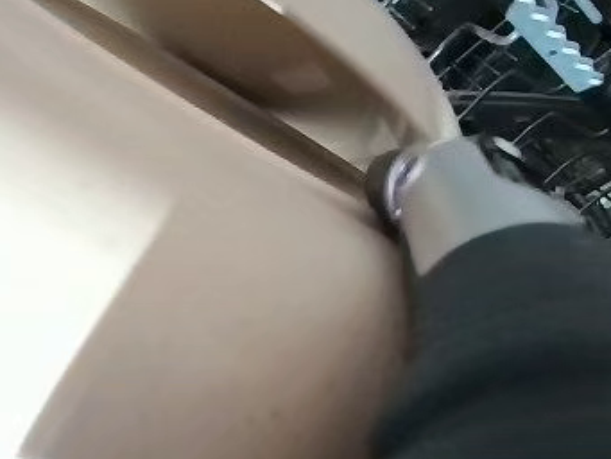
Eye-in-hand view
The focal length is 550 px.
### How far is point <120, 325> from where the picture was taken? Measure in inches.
2.7 in.

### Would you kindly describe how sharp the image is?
The image is rather blurry, especially in the close-up areas.

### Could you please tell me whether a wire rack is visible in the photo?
Yes, part of a dark wire rack is visible in the upper right.

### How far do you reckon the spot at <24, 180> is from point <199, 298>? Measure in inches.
1.1 in.

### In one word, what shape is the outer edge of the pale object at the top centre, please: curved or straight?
Curved

